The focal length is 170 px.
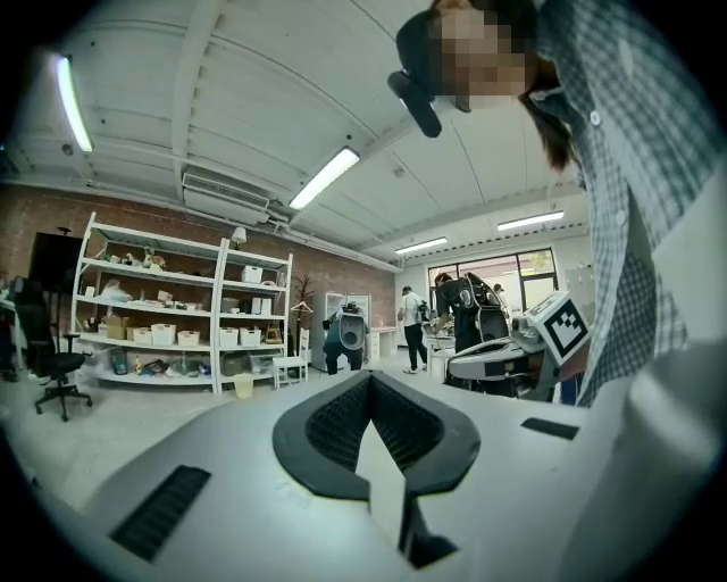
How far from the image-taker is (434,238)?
380.0cm

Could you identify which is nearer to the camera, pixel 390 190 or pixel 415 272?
pixel 390 190

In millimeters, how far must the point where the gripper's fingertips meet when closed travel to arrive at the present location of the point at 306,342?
2296

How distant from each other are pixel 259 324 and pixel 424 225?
134.73 inches

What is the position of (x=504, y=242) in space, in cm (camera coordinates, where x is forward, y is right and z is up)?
(353.9, 342.3, 119.1)

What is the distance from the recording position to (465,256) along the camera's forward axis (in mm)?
4435

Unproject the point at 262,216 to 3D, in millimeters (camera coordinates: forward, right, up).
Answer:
(2299, -1625, 1145)

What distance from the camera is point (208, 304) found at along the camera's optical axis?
6.543 feet

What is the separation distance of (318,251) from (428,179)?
258.2 centimetres

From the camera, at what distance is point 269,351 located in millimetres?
2242

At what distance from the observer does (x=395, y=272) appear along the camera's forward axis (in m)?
5.310

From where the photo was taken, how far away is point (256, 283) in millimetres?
2186

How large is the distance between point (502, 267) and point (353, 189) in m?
4.195

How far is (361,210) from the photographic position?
9.212ft

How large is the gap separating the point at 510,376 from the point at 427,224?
330.9cm

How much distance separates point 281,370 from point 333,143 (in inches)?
120.32

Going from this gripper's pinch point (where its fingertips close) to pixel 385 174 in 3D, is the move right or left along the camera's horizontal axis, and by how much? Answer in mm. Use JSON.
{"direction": "right", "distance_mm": 223}

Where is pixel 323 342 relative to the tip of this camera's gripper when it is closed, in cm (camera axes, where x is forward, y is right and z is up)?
(285.9, -81.4, -89.6)

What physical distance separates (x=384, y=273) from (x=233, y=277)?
13.332 feet

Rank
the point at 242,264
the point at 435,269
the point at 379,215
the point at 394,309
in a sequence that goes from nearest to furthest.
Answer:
1. the point at 242,264
2. the point at 379,215
3. the point at 435,269
4. the point at 394,309

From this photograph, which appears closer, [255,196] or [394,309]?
[255,196]

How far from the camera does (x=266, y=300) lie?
91.84 inches

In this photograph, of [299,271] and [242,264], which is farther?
[299,271]

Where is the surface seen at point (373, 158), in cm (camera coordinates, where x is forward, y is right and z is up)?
(151.8, 5.5, 136.3)

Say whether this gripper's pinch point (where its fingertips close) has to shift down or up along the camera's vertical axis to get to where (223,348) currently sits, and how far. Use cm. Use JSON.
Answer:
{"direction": "down", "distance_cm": 66.5}

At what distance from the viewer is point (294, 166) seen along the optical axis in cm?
177.8

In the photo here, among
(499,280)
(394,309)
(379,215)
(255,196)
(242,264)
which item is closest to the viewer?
(255,196)
